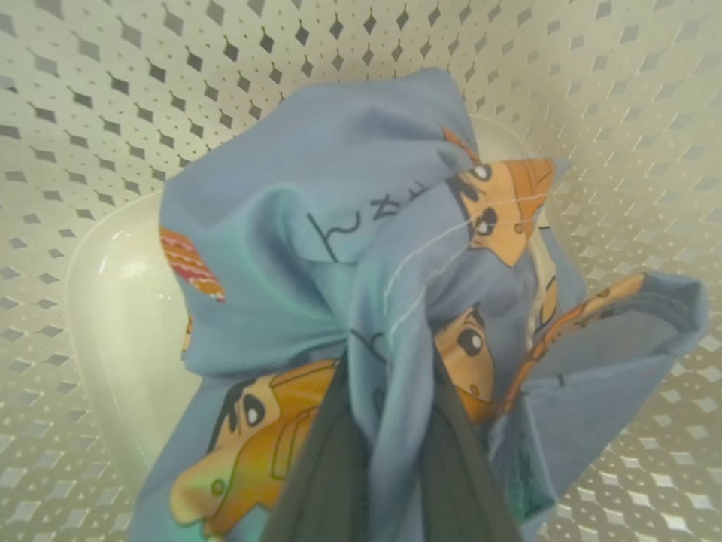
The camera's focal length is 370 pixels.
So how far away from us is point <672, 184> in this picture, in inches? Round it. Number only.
5
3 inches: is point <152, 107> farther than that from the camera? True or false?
true
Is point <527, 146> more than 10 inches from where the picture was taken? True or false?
false
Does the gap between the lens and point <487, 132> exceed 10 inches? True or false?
false
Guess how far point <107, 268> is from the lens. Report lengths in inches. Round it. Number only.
6
